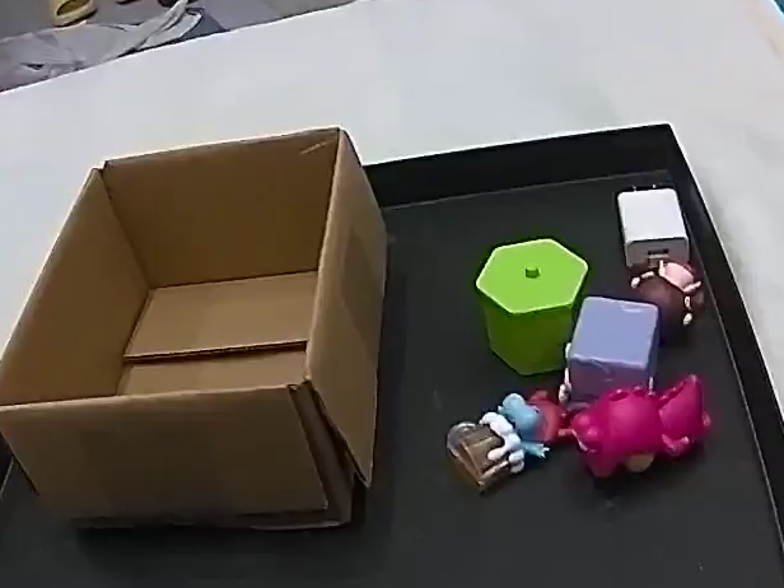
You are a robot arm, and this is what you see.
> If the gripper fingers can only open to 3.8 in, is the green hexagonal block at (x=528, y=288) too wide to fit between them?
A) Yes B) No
B)
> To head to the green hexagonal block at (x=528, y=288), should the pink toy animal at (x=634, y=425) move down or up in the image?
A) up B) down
A)
